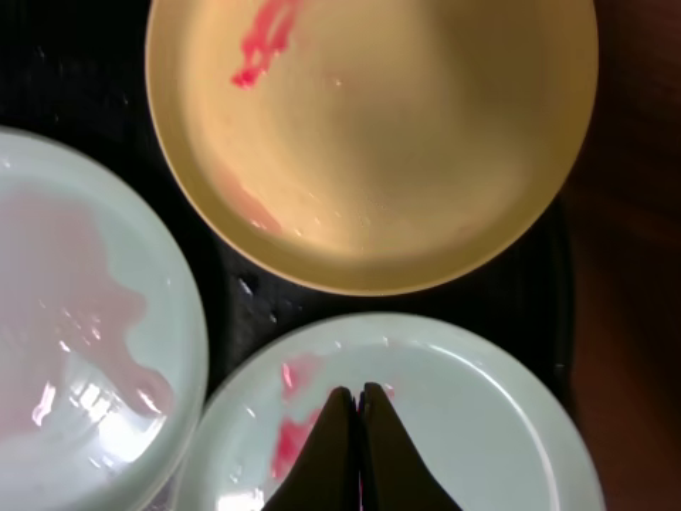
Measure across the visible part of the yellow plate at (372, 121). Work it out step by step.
Real size: about 17.1 cm
Opposite edges: (163, 147), (578, 147)
Apparent size = 578 - 163 = 415 px
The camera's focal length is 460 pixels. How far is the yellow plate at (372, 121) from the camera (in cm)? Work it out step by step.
Distance from the camera = focal length * real size / apparent size = 460 * 17.1 / 415 = 19.0 cm
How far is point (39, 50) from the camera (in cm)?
20.5
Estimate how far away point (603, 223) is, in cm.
24.0
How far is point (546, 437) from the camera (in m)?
0.214
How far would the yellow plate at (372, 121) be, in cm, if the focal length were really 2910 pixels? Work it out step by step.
Distance from the camera = focal length * real size / apparent size = 2910 * 17.1 / 415 = 119.9 cm
